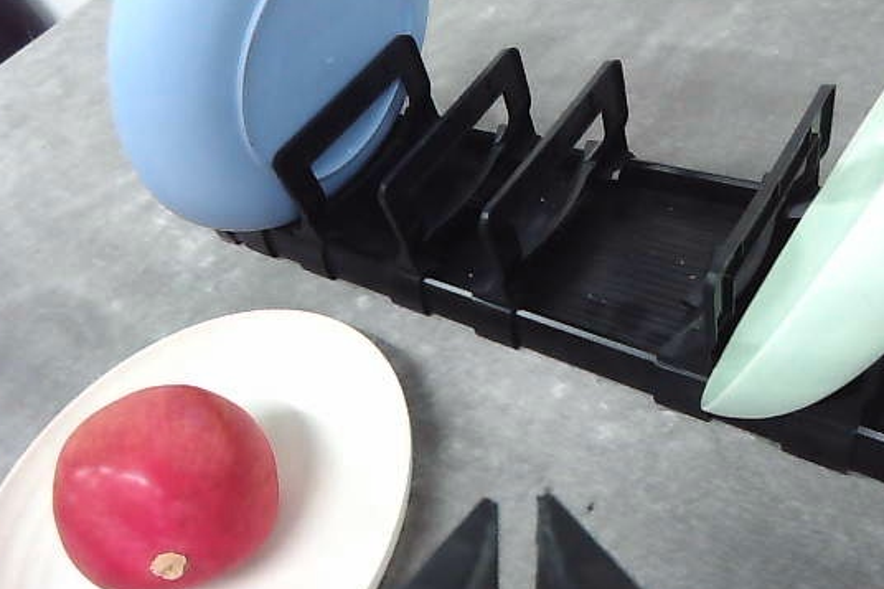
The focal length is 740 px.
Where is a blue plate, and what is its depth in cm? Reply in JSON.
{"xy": [231, 42], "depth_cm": 29.4}
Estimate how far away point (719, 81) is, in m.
0.422
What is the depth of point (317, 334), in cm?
35.3
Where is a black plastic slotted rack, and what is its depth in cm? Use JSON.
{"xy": [602, 259], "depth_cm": 35.0}
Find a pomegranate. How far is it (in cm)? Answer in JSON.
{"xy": [165, 477], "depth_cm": 25.7}
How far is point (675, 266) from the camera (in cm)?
33.7
